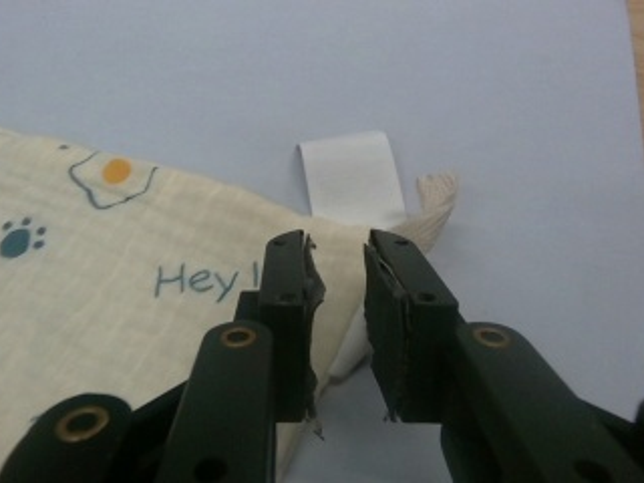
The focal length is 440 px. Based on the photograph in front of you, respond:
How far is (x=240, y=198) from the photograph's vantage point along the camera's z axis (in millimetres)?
136

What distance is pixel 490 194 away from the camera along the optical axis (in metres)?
0.146

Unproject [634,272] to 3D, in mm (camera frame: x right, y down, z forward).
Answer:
(91, 9, 131)

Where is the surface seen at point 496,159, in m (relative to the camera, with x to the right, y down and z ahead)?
(0.060, -0.028, 0.155)

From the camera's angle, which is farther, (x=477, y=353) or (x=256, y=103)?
(x=256, y=103)

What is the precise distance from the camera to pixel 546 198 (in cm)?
14.6

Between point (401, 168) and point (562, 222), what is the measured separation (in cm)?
5.3

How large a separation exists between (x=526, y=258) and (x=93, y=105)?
0.559 feet

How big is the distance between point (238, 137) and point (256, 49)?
2.13 inches

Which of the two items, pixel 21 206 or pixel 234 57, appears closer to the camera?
pixel 21 206

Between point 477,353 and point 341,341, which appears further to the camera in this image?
point 341,341

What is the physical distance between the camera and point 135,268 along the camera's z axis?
13.2 centimetres

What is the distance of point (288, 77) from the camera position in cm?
17.9

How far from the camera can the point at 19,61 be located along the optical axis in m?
0.191

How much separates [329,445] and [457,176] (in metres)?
0.095

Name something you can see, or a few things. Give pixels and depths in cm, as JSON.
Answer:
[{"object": "white label", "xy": [353, 180], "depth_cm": 15.0}]

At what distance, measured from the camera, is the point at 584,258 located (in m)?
0.133

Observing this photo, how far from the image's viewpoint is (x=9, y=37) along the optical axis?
0.663 feet
